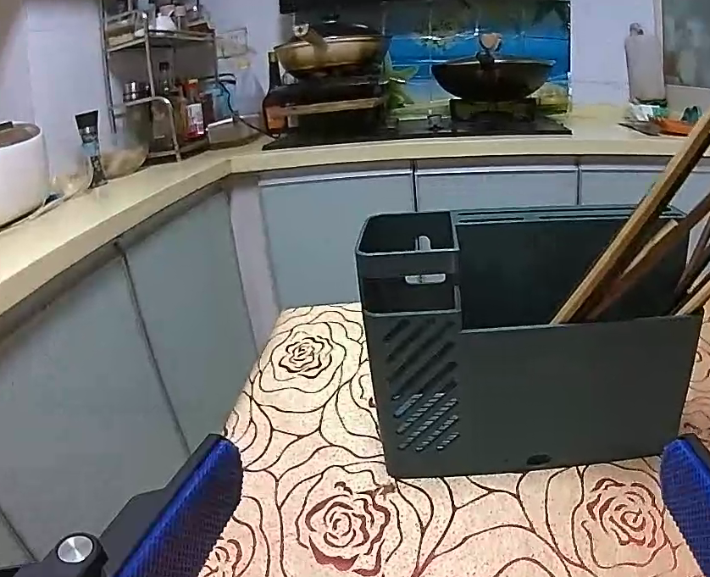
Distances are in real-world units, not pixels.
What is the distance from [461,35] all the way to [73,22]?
113.2 cm

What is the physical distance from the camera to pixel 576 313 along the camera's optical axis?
0.277 meters

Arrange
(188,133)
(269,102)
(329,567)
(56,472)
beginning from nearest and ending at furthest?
(329,567)
(56,472)
(269,102)
(188,133)

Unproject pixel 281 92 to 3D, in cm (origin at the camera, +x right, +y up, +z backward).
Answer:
(-19.8, 49.0, -125.2)

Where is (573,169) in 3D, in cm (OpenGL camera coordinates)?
(46.7, 26.4, -104.5)

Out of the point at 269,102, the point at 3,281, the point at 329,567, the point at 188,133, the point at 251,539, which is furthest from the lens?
the point at 188,133

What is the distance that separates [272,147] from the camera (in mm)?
1238

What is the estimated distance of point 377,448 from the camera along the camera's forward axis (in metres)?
0.372

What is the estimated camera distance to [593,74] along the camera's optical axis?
1.431m

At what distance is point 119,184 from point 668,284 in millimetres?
1137

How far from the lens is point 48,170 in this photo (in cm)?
99.3

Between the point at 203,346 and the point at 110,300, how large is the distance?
1.088 ft

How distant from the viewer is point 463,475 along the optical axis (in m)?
0.333

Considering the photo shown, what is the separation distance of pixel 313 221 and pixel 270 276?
0.612 ft

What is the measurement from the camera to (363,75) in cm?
128.5

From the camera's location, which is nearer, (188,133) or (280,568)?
(280,568)

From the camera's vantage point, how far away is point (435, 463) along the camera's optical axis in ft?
1.086

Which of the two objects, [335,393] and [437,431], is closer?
[437,431]

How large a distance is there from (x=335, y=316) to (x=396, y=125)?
2.896ft

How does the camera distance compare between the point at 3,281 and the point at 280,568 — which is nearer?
the point at 280,568

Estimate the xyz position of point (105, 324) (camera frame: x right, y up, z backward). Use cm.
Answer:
(-39.6, -5.4, -75.6)

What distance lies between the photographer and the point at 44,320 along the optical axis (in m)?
0.621

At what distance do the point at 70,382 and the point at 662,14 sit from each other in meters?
1.783
